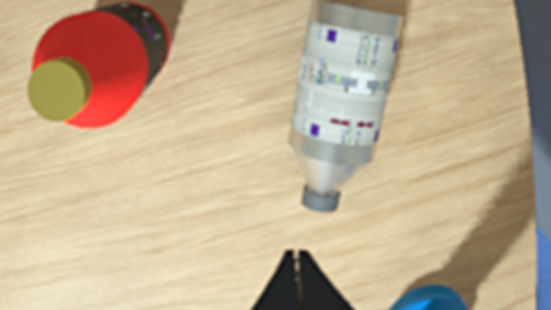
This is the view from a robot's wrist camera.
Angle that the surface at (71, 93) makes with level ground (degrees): 1
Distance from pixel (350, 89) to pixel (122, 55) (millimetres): 154
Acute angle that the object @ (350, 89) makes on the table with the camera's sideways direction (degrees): 81
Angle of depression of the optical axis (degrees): 70
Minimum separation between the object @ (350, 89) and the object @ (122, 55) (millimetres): 99
